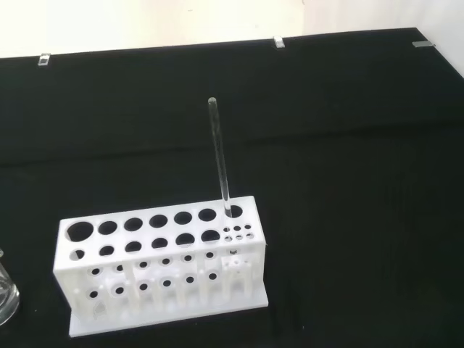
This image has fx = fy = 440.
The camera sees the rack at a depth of 508 mm.
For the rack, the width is 132 mm.
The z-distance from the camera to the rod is 459 mm.
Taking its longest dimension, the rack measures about 229 mm.
